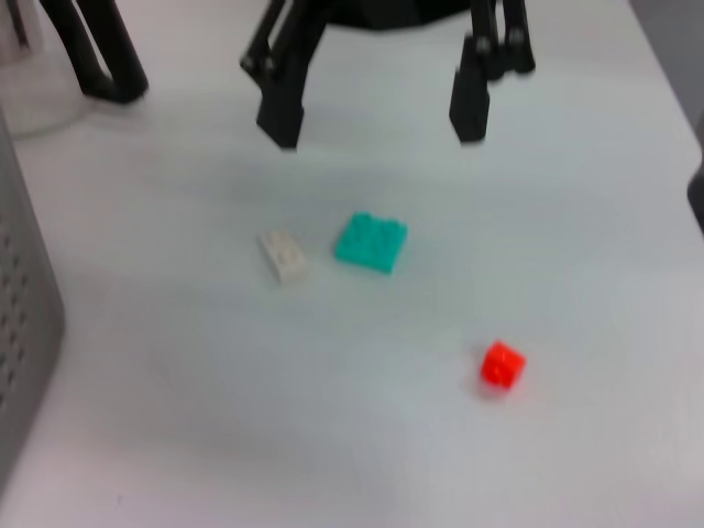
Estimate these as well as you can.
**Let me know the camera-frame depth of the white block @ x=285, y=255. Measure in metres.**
0.339 m

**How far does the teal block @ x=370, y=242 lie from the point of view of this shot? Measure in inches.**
13.7 in

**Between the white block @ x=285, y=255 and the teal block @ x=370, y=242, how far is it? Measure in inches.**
1.8 in

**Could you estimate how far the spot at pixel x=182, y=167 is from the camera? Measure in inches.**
15.6 in

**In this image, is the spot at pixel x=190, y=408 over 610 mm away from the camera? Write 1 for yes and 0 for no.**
0

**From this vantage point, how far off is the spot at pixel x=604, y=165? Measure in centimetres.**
41.5 cm

